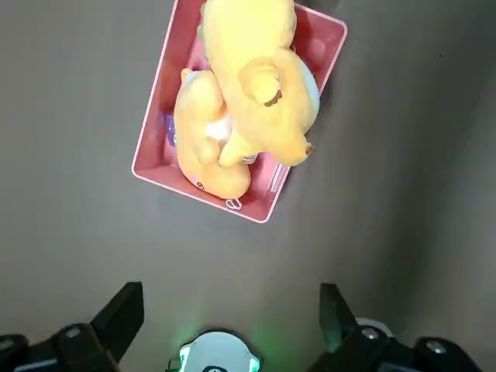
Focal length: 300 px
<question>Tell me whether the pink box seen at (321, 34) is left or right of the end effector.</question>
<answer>right</answer>
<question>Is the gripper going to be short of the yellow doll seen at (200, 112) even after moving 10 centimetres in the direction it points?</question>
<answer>Yes</answer>
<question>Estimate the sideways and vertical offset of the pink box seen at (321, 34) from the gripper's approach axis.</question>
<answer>You'd move 11.3 centimetres right and 24.9 centimetres up.</answer>
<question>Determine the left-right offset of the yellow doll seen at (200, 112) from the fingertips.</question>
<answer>Best guess: 6.6 centimetres left.</answer>
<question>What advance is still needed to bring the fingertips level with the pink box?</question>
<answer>It's 33.9 centimetres.</answer>
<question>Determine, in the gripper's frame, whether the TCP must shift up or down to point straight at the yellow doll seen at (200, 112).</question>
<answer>Move up.</answer>
